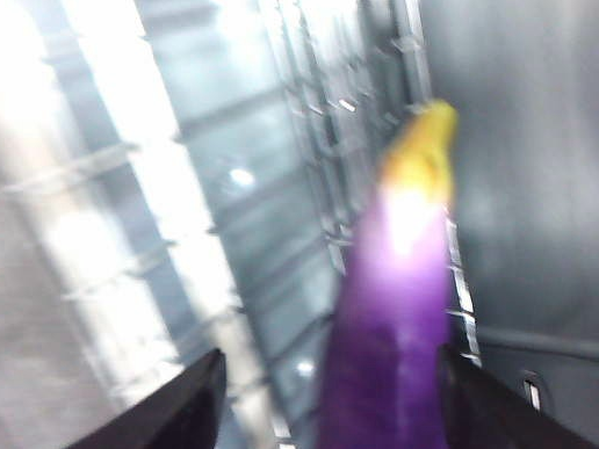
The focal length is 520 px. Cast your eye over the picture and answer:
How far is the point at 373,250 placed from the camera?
14.8cm

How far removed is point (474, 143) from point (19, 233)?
0.701ft

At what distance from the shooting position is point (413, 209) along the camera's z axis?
0.482ft

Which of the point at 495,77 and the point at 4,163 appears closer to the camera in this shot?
the point at 4,163

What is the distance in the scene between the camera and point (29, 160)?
0.555 feet

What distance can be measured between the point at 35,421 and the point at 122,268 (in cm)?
5.5

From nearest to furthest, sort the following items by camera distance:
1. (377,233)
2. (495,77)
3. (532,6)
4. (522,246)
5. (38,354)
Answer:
(377,233) < (38,354) < (532,6) < (495,77) < (522,246)

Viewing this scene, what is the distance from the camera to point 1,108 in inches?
6.43

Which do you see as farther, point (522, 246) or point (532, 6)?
point (522, 246)

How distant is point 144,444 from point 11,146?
121 mm

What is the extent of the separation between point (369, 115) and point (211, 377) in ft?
0.593

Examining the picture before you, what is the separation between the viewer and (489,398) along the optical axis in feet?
0.298

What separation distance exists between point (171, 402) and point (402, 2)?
0.757 feet

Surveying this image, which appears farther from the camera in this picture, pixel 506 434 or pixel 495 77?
pixel 495 77

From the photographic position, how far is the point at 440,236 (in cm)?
14.9

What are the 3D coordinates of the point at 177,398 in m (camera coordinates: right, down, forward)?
(-0.022, 0.032, 0.096)

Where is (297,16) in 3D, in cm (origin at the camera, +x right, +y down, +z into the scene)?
(-0.1, -8.8, 22.5)

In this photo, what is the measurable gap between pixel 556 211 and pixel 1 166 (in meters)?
0.246

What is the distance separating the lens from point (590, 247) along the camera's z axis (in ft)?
0.868

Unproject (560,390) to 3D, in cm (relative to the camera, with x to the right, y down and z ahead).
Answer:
(15.7, 10.0, 30.6)

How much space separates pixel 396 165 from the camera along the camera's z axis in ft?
0.500

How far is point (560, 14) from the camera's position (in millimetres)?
229

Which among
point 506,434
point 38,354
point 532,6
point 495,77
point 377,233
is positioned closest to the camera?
point 506,434
